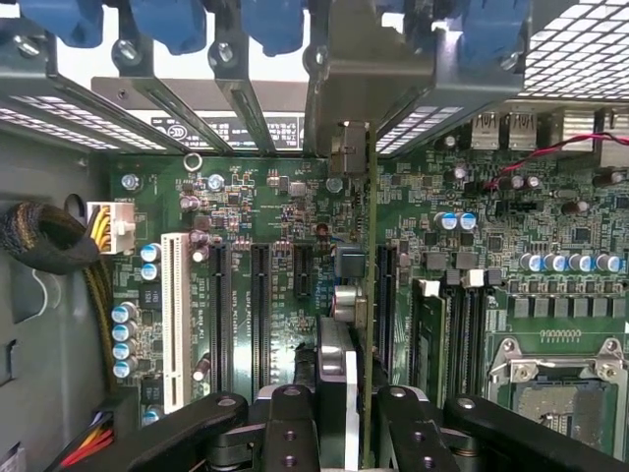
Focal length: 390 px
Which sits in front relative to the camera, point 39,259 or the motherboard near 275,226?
Point 39,259, by the look of it.
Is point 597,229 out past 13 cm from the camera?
yes
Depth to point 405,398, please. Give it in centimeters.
The depth is 10.4 cm.
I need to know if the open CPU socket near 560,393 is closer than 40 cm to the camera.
yes
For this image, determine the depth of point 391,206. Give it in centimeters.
19.4 cm, roughly.
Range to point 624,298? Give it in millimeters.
That's 198 mm.
